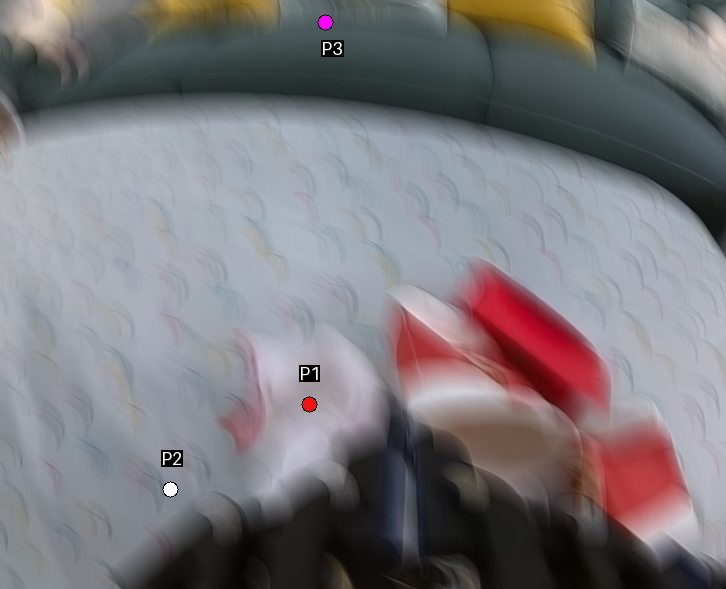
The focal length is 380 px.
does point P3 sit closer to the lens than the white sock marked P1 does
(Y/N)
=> N.
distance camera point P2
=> 17 centimetres.
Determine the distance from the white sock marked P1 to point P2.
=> 10 centimetres.
